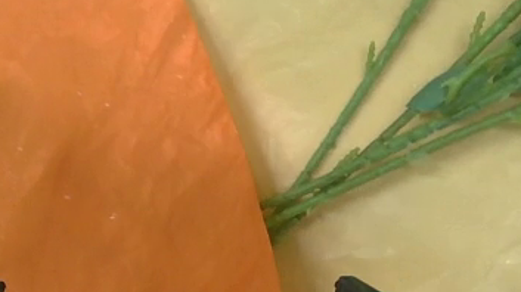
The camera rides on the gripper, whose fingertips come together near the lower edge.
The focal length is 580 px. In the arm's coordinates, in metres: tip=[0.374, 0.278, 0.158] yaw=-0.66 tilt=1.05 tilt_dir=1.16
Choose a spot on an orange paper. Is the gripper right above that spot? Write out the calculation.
Orange paper: pixel (46, 148)
Where the gripper would land: (259, 288)
Error right in the picture ~ -0.120 m
Error up in the picture ~ 0.073 m
Picture right, in the arm's axes = (cos(yaw), sin(yaw)) = (cos(-0.66), sin(-0.66)) = (0.790, -0.613)
Picture up, in the arm's axes = (-sin(yaw), cos(yaw)) = (0.613, 0.790)
Move = error right * picture right + error up * picture up = -0.120 * (0.790, -0.613) + 0.073 * (0.613, 0.790) = (-0.050, 0.131) m
New position = tip + move = (0.374, 0.278) + (-0.050, 0.131) = (0.324, 0.409) m
Length of the move = sqrt((-0.050)**2 + 0.131**2) = 0.140 m
Lined up (within 0.02 m)? 0.140 >= 0.02, so no
